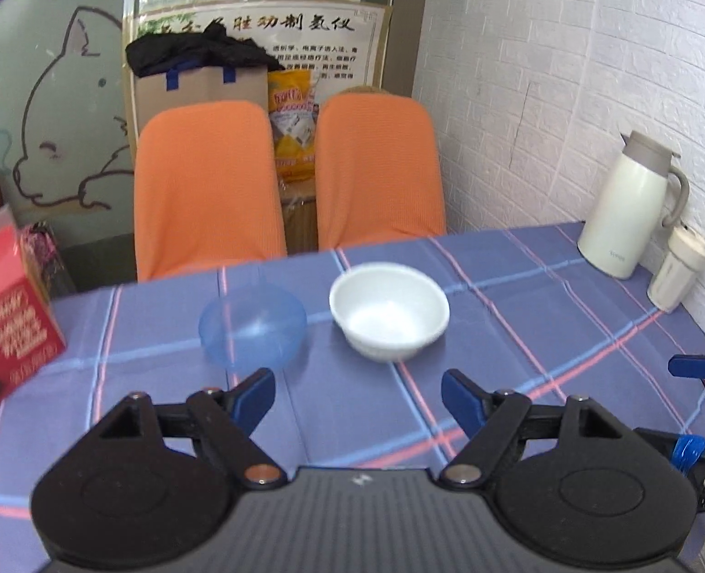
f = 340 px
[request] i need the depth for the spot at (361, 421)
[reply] Its depth is about 0.265m.
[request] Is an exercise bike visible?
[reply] no
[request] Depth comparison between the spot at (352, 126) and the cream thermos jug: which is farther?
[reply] The spot at (352, 126) is deeper.
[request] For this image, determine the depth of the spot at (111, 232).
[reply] Somewhere near 1.125m.
